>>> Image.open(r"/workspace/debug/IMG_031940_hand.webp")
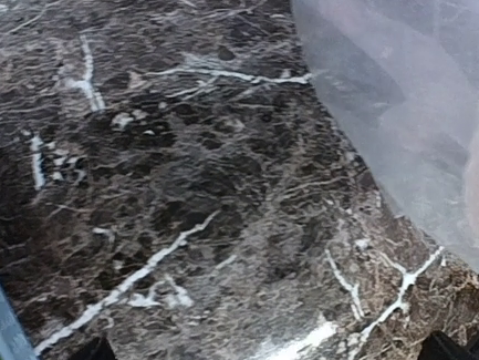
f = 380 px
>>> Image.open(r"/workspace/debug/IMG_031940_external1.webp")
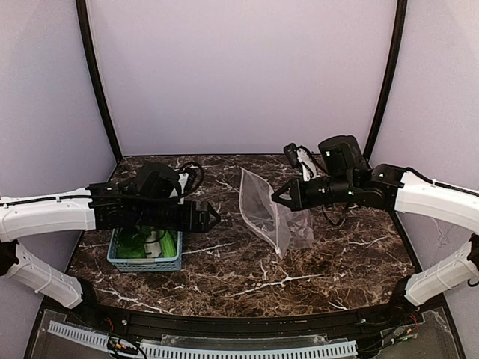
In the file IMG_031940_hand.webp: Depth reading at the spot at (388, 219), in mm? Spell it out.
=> three hundred thirty-eight millimetres
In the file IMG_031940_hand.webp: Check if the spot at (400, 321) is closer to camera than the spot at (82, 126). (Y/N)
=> N
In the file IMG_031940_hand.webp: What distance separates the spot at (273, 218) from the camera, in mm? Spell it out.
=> two hundred ninety-seven millimetres
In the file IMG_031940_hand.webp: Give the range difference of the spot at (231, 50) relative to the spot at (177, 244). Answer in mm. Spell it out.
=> fifty-eight millimetres
